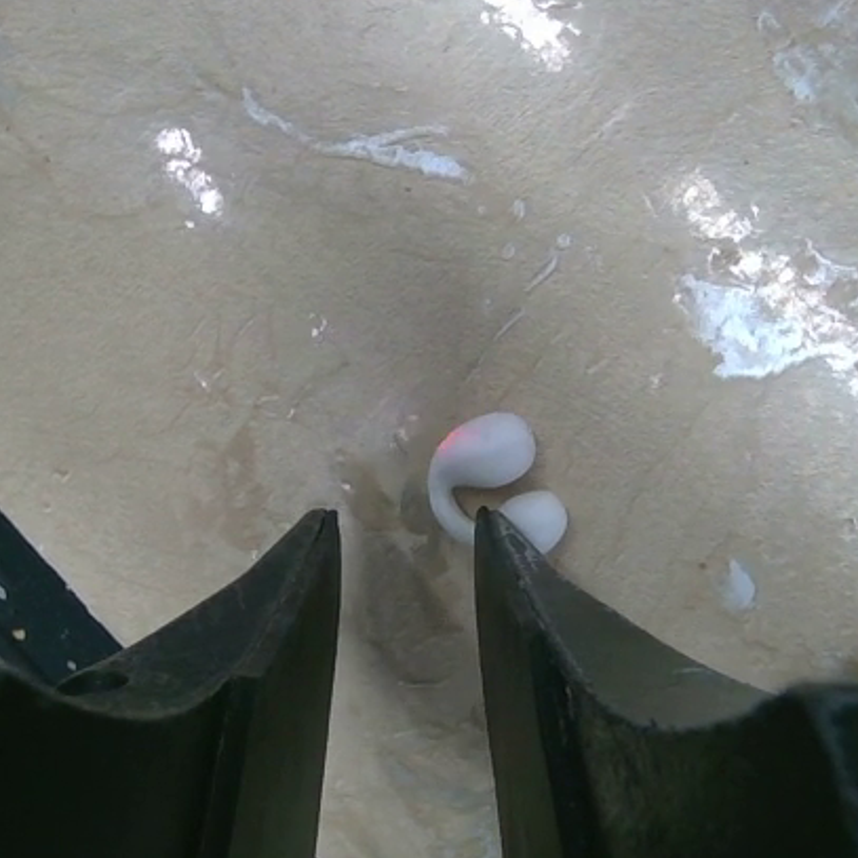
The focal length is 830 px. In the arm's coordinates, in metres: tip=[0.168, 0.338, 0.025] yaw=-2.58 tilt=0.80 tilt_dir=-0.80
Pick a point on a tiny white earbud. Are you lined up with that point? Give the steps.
Tiny white earbud: at (488, 452)
Going straight down, the gripper lands at: (422, 511)
Gap right in the image ≈ 0.012 m
Gap up in the image ≈ 0.012 m
Image right, in the arm's axes = (cos(yaw), sin(yaw)) = (cos(-2.58), sin(-2.58)) = (-0.846, -0.533)
Image up, in the arm's axes = (-sin(yaw), cos(yaw)) = (0.533, -0.846)
Move = gap right * image right + gap up * image up = 0.012 * (-0.846, -0.533) + 0.012 * (0.533, -0.846) = (-0.004, -0.017) m
New position = tip + move = (0.168, 0.338) + (-0.004, -0.017) = (0.164, 0.321) m
Length of the move = sqrt((-0.004)^2 + (-0.017)^2) = 0.017 m
Lined up (within 0.02 m)? 0.017 < 0.02, so yes
